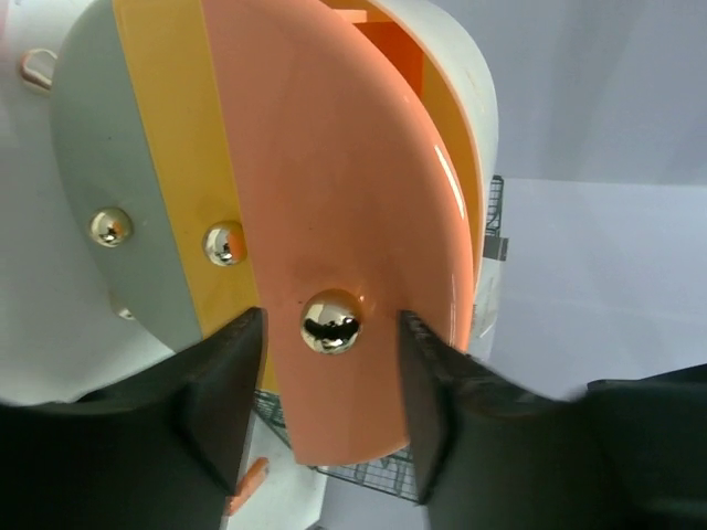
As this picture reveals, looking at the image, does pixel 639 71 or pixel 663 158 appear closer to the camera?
pixel 639 71

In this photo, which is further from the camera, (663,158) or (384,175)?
(663,158)

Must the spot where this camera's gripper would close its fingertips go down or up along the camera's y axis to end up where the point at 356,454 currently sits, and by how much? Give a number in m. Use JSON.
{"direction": "down", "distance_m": 0.071}

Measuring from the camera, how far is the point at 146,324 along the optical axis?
0.926 feet

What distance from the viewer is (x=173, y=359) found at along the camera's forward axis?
0.097 meters

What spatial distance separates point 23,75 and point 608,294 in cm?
86.5

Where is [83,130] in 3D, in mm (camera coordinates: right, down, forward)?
(-134, -71, 220)

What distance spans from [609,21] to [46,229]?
60.4cm

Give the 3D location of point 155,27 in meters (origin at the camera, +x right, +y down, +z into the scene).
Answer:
(-0.079, -0.101, 0.179)

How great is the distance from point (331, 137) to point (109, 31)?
0.133 meters

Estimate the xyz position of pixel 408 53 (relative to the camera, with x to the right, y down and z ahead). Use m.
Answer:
(0.023, -0.079, 0.158)

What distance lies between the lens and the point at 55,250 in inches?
10.62

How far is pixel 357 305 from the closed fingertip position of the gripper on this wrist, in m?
0.011

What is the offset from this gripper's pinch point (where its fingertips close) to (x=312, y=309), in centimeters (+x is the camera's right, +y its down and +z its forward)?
(-0.6, -0.3, 0.1)

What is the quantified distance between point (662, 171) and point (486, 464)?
2.981 ft

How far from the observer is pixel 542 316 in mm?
806

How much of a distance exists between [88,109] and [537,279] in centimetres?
79.5

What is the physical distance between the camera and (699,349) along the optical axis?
2.346 ft

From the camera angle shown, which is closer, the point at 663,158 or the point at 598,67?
the point at 598,67

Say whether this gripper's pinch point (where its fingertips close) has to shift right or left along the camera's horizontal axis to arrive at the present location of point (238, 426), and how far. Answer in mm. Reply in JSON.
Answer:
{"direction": "left", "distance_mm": 22}

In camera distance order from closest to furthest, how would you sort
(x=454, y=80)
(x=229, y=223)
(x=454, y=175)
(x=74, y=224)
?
(x=454, y=175)
(x=454, y=80)
(x=229, y=223)
(x=74, y=224)

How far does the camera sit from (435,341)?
10.9 centimetres

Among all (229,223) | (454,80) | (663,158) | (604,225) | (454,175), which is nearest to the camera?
(454,175)

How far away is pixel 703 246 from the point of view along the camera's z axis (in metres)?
0.751

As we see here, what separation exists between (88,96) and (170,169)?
2.08 inches

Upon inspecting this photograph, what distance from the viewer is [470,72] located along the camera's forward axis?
213 mm

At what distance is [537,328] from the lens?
0.805 meters
